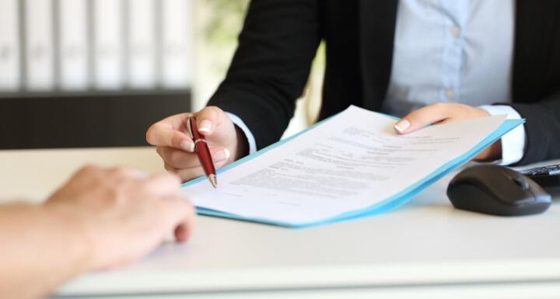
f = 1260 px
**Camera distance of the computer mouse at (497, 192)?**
About 1.16 m.

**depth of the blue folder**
About 1.17 m.

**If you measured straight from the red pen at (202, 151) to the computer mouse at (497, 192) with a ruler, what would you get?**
About 0.33 m.

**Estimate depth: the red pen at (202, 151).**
About 1.32 m.

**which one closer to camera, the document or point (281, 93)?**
The document.

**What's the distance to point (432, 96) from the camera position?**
About 1.83 m.

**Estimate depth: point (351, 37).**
About 1.91 m.

